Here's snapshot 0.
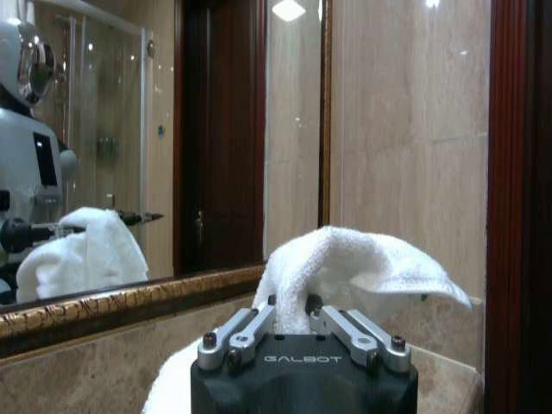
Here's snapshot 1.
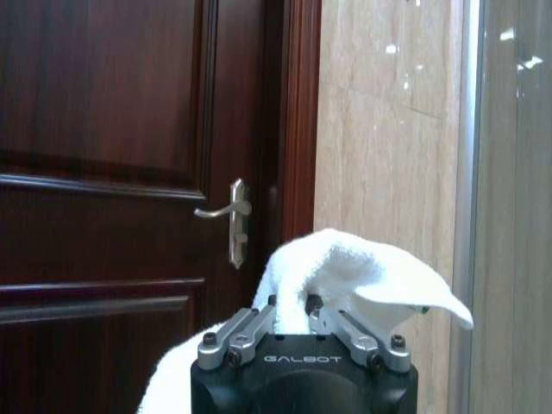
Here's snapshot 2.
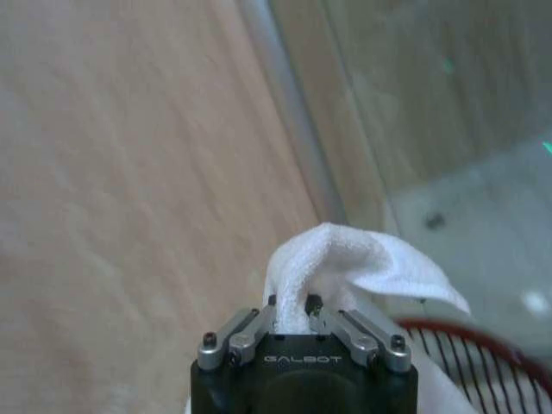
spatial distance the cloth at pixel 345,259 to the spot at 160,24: 22.4 centimeters.
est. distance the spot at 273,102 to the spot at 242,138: 12.0 centimeters.
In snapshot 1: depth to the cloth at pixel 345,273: 21.2 centimeters.
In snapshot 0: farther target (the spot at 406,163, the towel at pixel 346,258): The spot at 406,163.
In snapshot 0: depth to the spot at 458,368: 62.6 centimeters.
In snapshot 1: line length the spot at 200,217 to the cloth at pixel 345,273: 43.8 centimeters.
